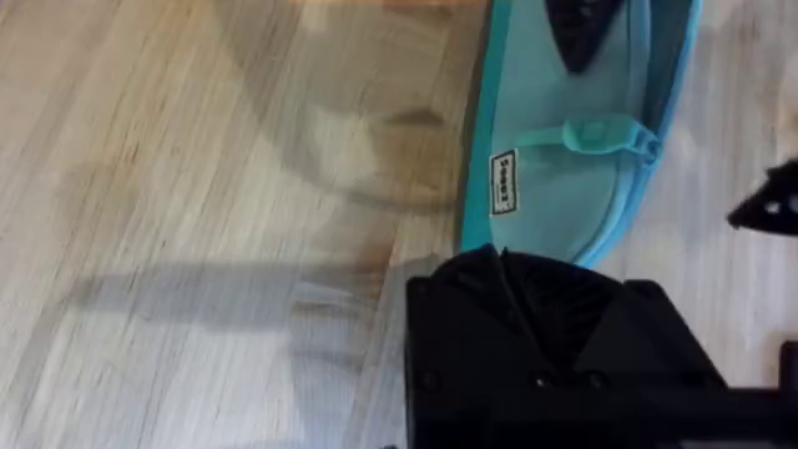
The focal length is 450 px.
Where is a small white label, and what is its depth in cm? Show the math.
Pixel: (503, 161)
Opposite edges: (502, 154), (504, 213)
Span in the image = √((504 − 502)² + (213 − 154)²) = 59 px
Real span ≈ 3.2 cm
Distance from the camera = focal length × real span / span in the image = 450 × 3.2 / 59 = 24.4 cm
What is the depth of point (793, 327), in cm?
32.7
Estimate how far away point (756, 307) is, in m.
0.32
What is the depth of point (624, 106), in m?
0.20
